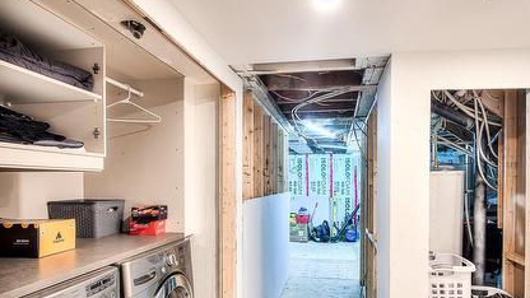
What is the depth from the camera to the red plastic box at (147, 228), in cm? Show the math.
Opposite edges: (128, 230), (165, 227)
True size parallel to the image plane: about 23.7 cm
Apparent size = sqrt((165 - 128)^2 + (230 - 227)^2) = 37 px
Focal length: about 320 px
Distance = focal length * true size / apparent size = 320 * 23.7 / 37 = 205.0 cm
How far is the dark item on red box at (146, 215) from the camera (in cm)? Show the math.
Opposite edges: (129, 216), (167, 212)
True size parallel to the image plane: about 24.6 cm
Apparent size = sqrt((167 - 129)^2 + (216 - 212)^2) = 38 px
Distance = focal length * true size / apparent size = 320 * 24.6 / 38 = 207.2 cm
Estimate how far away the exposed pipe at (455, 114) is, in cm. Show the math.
Opposite edges: (431, 104), (474, 124)
True size parallel to the image plane: about 37.4 cm
Apparent size = sqrt((474 - 431)^2 + (124 - 104)^2) = 47 px
Distance = focal length * true size / apparent size = 320 * 37.4 / 47 = 254.6 cm
